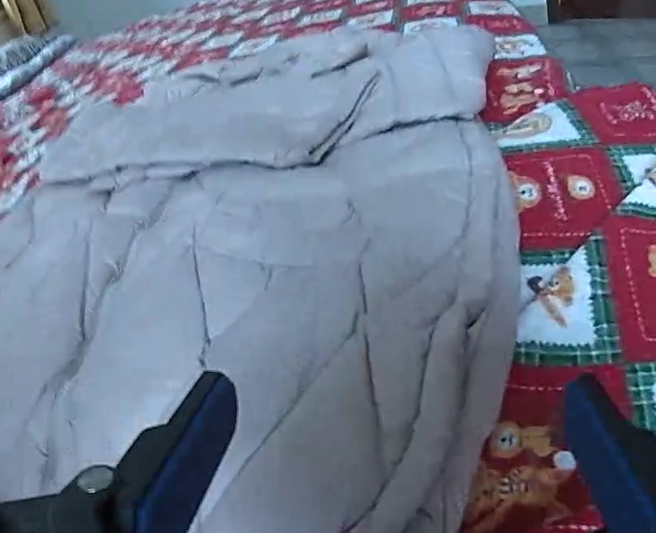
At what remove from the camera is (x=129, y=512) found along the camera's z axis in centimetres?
7.0

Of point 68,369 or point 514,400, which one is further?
point 68,369

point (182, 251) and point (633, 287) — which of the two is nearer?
point (633, 287)

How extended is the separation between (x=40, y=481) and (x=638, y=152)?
17.49 inches

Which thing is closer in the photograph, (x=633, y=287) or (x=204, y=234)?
(x=633, y=287)

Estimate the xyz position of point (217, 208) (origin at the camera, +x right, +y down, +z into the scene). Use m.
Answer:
(-0.078, -0.040, 0.341)

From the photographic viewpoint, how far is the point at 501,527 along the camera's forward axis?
148mm

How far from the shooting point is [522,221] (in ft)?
0.92

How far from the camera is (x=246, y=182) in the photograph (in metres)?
0.35

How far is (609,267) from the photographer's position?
23.7 cm

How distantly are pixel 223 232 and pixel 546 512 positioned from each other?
0.25 meters

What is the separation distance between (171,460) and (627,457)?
0.273 feet

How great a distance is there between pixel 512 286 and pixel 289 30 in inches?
26.98

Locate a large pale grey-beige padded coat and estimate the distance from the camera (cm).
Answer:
(249, 262), 29.5 cm

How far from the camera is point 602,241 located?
0.25 meters

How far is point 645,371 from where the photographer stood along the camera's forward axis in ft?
0.62

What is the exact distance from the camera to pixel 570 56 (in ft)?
5.64

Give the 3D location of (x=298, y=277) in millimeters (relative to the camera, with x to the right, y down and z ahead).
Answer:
(-16, 6, 274)
